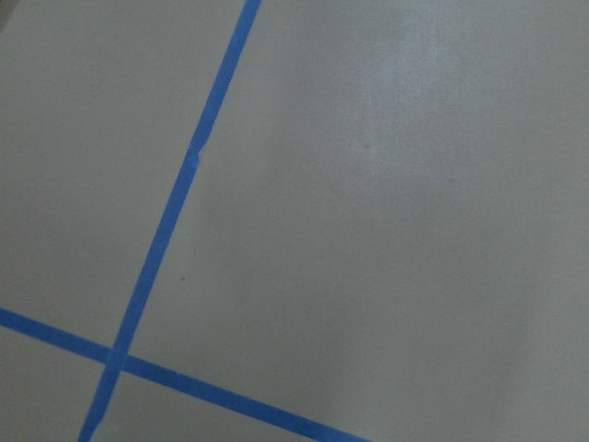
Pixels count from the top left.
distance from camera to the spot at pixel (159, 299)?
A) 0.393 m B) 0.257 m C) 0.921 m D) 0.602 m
B

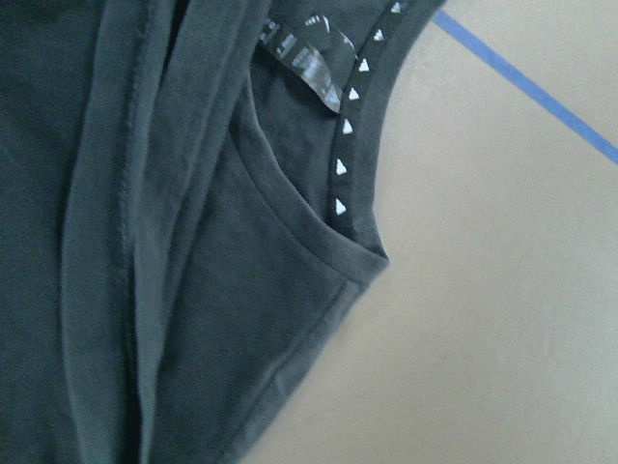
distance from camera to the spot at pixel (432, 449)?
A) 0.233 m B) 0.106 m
A

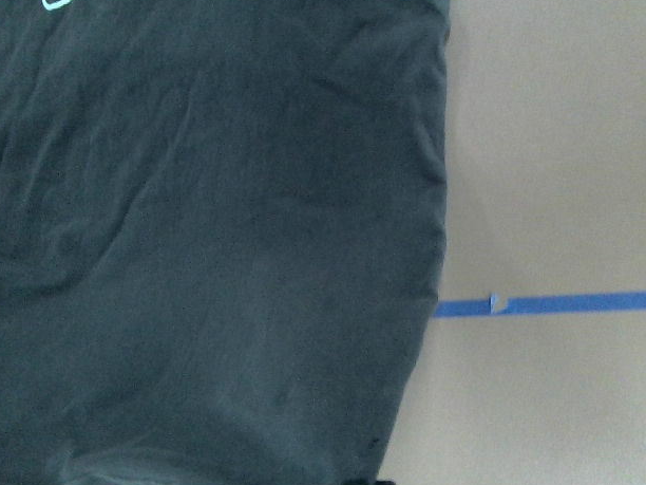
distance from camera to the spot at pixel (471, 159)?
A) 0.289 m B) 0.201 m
A

